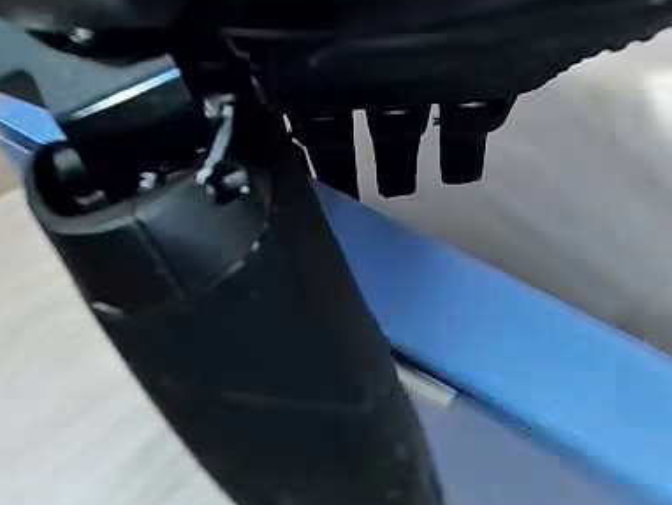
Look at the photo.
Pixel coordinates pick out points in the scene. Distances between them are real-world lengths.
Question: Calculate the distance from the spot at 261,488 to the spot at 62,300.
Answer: 0.348 meters

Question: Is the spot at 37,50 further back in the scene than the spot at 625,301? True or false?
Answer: false

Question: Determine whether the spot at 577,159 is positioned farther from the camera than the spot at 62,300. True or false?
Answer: false

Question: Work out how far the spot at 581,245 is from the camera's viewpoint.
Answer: 0.200 meters

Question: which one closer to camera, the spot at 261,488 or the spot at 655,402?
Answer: the spot at 261,488

